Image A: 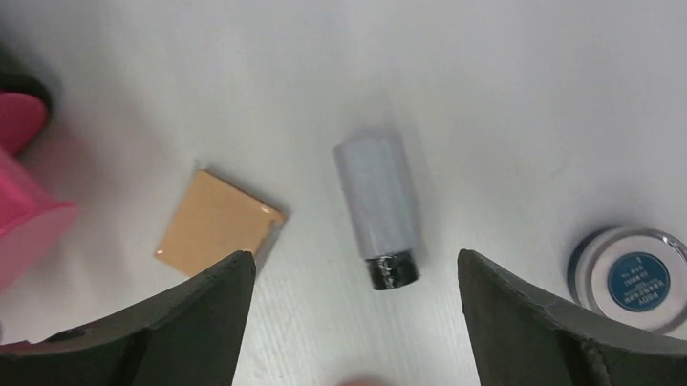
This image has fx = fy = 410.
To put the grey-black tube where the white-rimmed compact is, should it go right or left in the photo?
right
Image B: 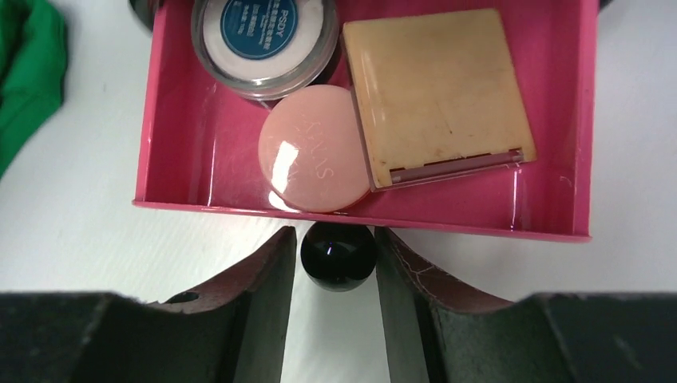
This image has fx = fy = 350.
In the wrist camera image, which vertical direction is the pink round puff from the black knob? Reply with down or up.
up
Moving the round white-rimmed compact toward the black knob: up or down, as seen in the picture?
down
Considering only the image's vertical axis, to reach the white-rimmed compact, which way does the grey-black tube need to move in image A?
down
